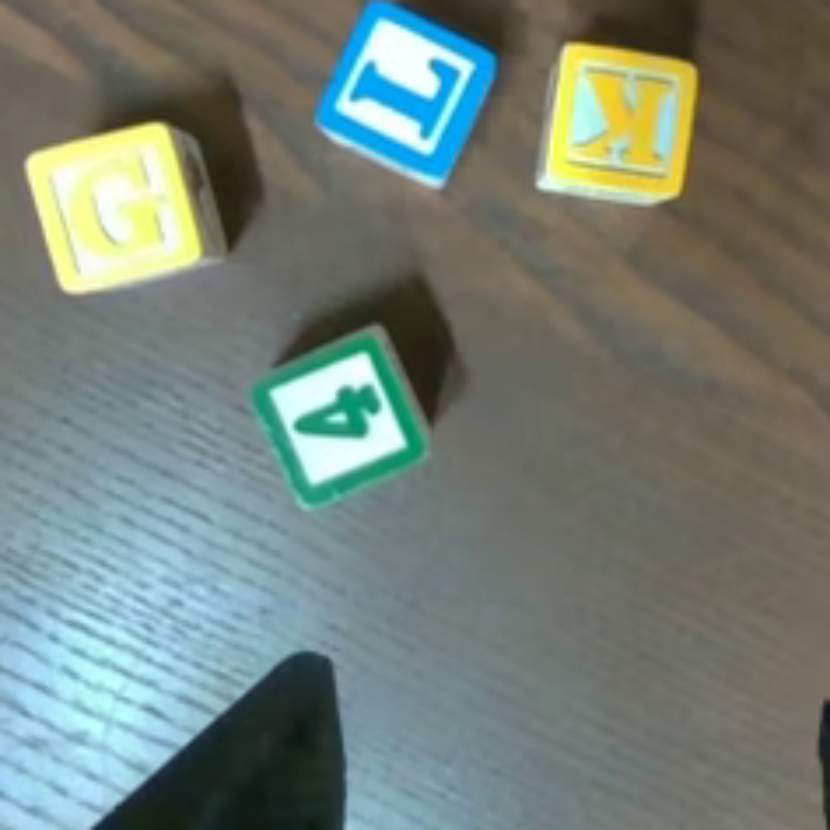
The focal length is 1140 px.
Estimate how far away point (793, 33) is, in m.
0.281
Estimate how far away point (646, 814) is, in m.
0.287
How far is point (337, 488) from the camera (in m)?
0.244
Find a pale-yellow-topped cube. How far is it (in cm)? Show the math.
Location: (120, 183)
Opposite edges: (106, 135), (145, 277)
Apparent span = √((145 - 106)² + (277 - 135)²) = 147 px
True span ≈ 3.0 cm
Depth = focal length × true span / apparent span = 1140 × 3.0 / 147 = 23.3 cm
